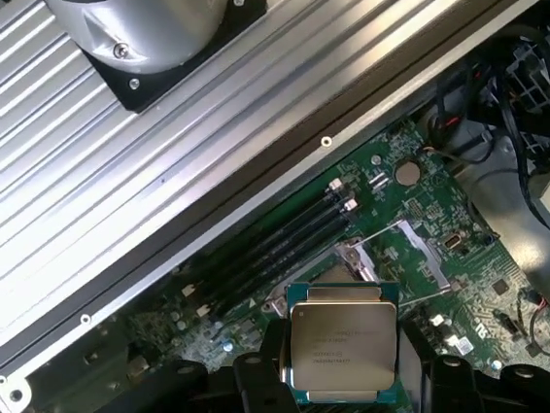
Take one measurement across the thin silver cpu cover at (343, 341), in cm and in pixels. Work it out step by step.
True size: about 3.1 cm
Edge pixels: (343, 302), (343, 390)
Apparent size = 390 - 302 = 88 px
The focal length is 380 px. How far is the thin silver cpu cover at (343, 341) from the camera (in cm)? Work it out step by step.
Depth = focal length * true size / apparent size = 380 * 3.1 / 88 = 13.4 cm
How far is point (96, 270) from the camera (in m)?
0.355
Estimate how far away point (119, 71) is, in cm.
33.9
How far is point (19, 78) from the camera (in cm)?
35.3
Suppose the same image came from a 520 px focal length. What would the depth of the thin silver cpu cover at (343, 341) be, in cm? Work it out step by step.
Depth = focal length * true size / apparent size = 520 * 3.1 / 88 = 18.3 cm
